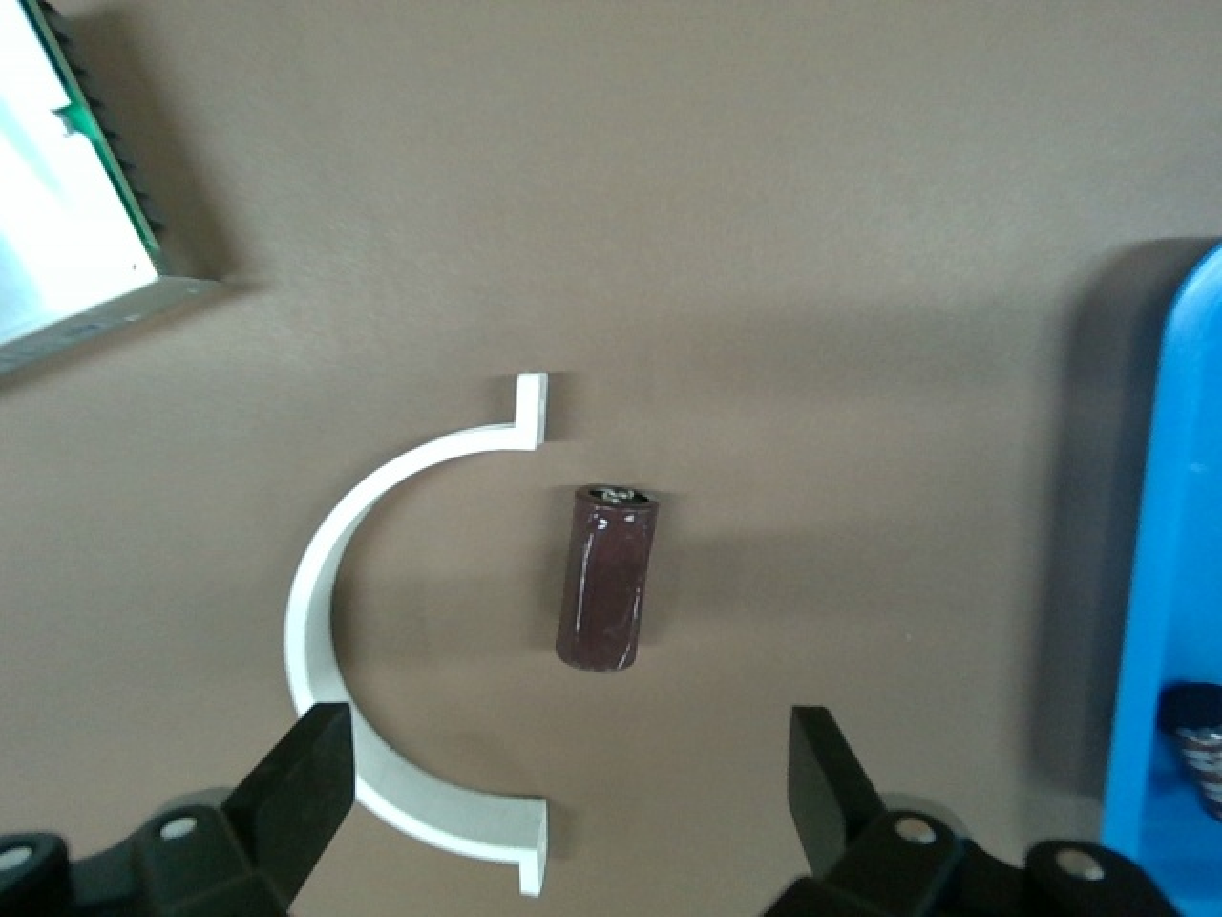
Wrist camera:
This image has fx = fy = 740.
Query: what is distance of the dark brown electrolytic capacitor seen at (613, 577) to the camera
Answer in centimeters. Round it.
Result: That's 25 cm.
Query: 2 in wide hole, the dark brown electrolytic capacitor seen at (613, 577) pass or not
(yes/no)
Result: yes
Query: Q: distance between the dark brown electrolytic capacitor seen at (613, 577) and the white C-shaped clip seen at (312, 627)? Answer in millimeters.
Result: Roughly 112 mm.
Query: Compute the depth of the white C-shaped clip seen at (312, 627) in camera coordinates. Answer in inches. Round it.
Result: Approximately 10 in.
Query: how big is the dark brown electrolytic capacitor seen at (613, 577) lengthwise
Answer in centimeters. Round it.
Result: Estimated 7 cm.
